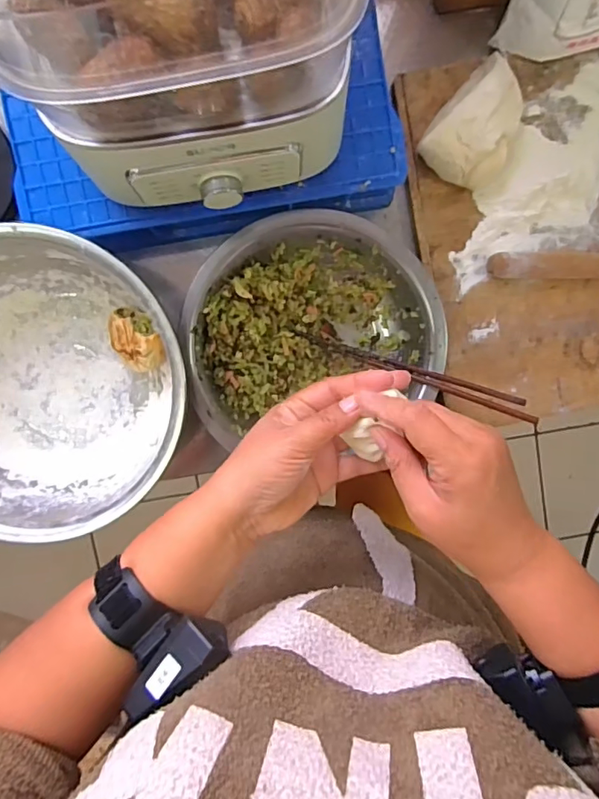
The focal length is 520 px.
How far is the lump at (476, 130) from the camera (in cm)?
52.3
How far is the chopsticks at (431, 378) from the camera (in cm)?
54.6
